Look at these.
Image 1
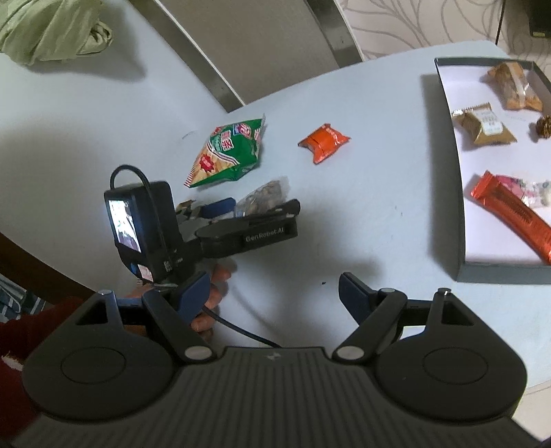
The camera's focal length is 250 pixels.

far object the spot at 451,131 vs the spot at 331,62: spot at 331,62
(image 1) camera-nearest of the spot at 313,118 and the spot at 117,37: spot at 313,118
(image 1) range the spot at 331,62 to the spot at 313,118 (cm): 23.5
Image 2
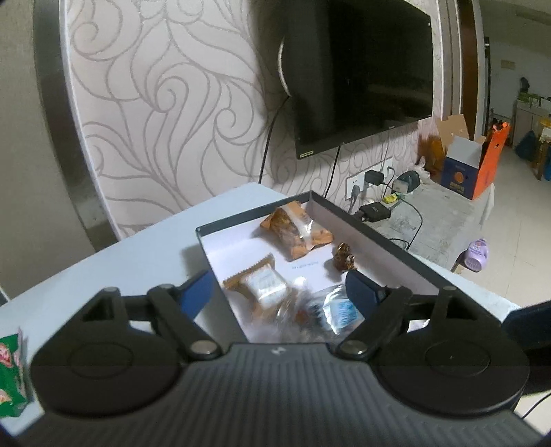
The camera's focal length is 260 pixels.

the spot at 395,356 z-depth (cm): 5.2
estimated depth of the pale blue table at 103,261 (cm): 32.7
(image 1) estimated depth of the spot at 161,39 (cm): 52.4
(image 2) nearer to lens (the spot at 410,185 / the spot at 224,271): spot at 224,271
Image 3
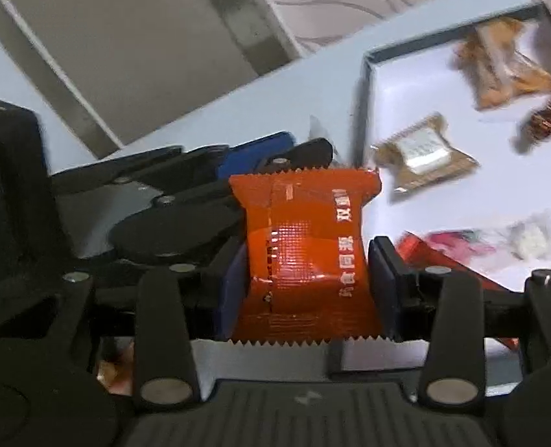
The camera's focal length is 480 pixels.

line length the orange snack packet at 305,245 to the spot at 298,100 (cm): 40.5
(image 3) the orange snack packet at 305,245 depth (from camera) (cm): 13.7
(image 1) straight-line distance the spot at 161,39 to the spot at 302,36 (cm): 38.3
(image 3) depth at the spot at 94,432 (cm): 5.2
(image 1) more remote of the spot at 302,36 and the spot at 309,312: spot at 302,36
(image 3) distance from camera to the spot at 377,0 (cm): 63.5
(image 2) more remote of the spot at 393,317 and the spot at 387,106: spot at 387,106
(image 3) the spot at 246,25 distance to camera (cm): 61.9
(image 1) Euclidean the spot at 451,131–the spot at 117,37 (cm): 82.9
